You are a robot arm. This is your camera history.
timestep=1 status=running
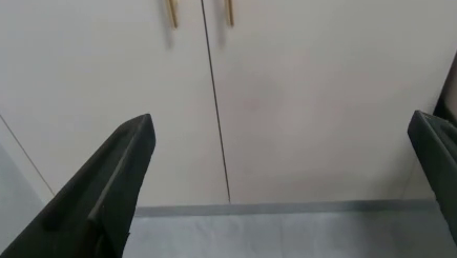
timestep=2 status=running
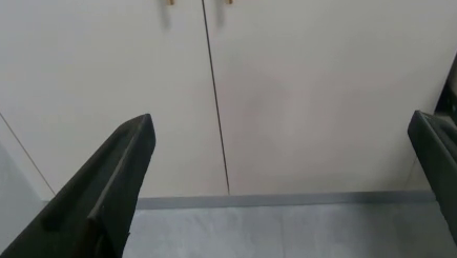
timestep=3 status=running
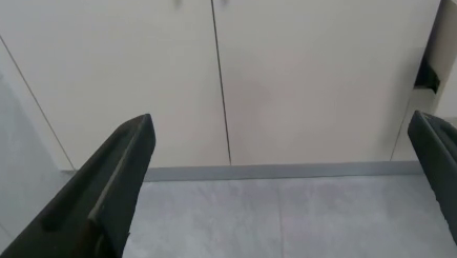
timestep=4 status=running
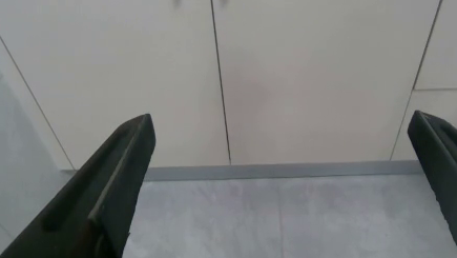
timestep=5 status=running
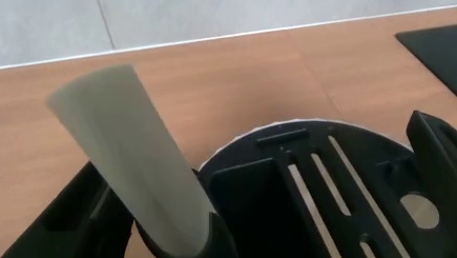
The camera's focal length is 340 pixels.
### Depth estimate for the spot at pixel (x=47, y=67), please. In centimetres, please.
55.5 cm.

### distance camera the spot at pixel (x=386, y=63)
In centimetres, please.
56.0 cm.

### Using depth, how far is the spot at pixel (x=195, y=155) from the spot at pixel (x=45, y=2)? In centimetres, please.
34.3 cm.

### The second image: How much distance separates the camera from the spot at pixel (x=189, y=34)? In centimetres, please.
53.6 cm.

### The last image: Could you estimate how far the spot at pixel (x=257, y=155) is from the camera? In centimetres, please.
17.5 cm.

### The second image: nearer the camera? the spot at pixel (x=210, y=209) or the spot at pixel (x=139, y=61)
The spot at pixel (x=139, y=61).

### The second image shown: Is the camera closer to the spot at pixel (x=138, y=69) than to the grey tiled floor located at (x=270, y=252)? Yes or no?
Yes.

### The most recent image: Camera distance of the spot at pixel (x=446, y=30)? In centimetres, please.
63.2 cm.

